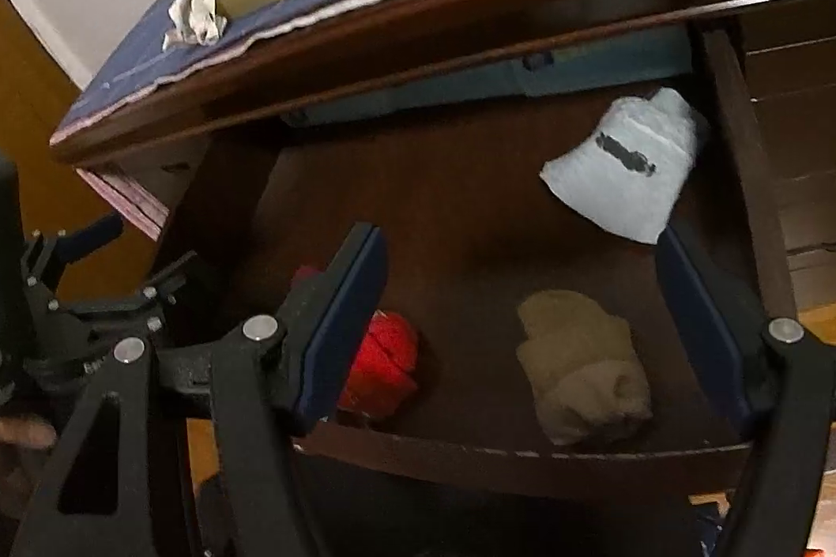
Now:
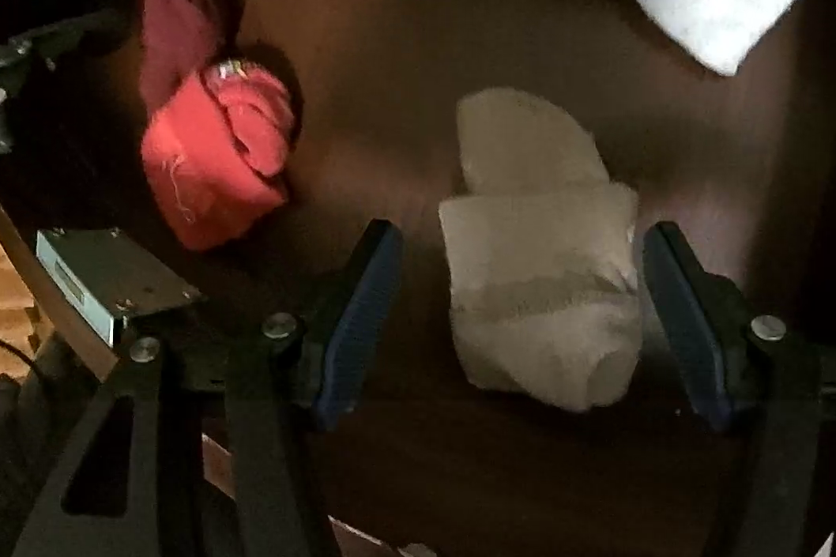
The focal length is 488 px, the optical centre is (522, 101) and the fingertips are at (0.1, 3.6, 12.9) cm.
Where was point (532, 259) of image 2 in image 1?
[573, 353]
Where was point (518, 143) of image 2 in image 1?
[554, 311]
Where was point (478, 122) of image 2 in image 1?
[530, 311]
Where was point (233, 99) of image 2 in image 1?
[379, 329]
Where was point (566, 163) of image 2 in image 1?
[582, 312]
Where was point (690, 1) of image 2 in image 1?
[622, 213]
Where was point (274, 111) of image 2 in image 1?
[406, 333]
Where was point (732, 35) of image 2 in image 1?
[651, 223]
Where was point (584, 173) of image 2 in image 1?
[594, 314]
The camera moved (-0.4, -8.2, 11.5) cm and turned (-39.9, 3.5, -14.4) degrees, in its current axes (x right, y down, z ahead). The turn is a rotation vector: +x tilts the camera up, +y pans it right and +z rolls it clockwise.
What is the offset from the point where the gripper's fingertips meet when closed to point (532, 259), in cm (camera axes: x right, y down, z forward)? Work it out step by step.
Match in image 1: (573, 353)
Lens distortion: too large to triangulate
Depth: about 12.0 cm
Right of the camera = (x - centre x) * depth / focal length = (532 - 522) * 12.0 / 488 = 0.2 cm
Down from the camera = (y - centre y) * depth / focal length = (259 - 101) * 12.0 / 488 = 3.9 cm
From the fingertips = (right, down, depth) - fingertips = (0.2, 3.9, 12.0) - (0.1, 3.6, 12.9) = (0.1, 0.3, -0.9) cm
Is that point where the fingertips would close? yes
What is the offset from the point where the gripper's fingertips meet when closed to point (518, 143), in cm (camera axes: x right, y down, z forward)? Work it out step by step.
Match in image 1: (554, 311)
Lens distortion: too large to triangulate
Depth: about 14.3 cm
Right of the camera = (x - centre x) * depth / focal length = (518 - 522) * 14.3 / 488 = -0.1 cm
Down from the camera = (y - centre y) * depth / focal length = (143 - 101) * 14.3 / 488 = 1.2 cm
From the fingertips = (right, down, depth) - fingertips = (-0.1, 1.2, 14.3) - (0.1, 3.6, 12.9) = (-0.2, -2.4, 1.4) cm
Is that point where the fingertips would close? no
